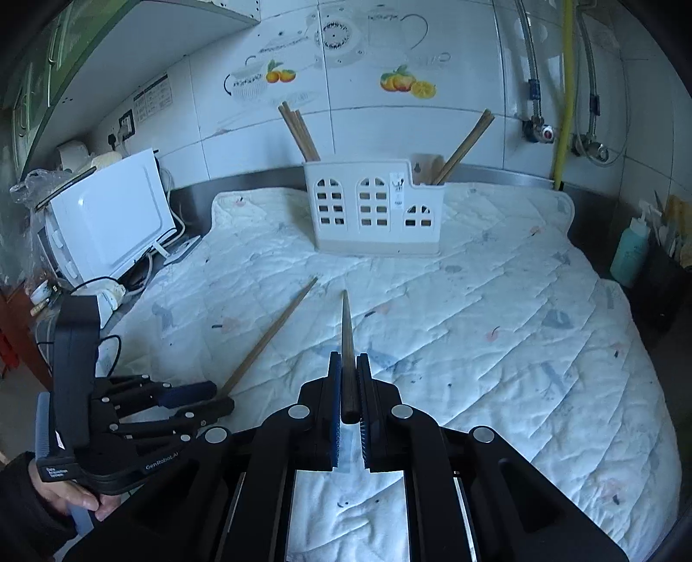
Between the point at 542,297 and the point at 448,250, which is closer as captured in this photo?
the point at 542,297

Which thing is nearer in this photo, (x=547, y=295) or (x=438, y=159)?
(x=547, y=295)

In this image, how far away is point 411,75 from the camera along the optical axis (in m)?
0.345

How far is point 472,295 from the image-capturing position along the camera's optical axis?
29.6cm

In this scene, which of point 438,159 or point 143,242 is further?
point 143,242

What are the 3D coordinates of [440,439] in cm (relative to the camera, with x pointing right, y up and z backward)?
(2.7, -4.1, -6.3)

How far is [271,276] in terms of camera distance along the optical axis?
37.0 centimetres

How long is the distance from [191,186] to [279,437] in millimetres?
709

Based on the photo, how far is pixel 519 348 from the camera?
0.221 meters

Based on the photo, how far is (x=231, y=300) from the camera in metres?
0.332

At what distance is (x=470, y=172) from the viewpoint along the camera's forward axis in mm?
411

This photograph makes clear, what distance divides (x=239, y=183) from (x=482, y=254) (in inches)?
20.28

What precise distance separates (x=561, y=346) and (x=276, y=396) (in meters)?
0.293

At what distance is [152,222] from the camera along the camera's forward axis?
0.503m

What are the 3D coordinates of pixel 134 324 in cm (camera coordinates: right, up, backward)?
(-31.8, -4.5, -30.8)

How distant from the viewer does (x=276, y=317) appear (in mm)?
299

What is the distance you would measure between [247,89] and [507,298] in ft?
1.989
